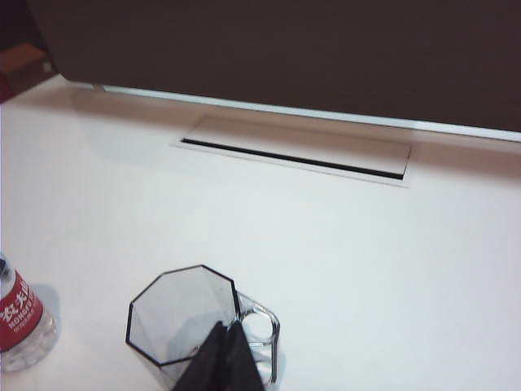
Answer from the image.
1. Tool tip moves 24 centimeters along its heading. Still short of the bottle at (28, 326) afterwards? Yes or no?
No
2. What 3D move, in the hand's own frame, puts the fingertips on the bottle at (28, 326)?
Left by 202 millimeters, down by 187 millimeters, forward by 150 millimeters
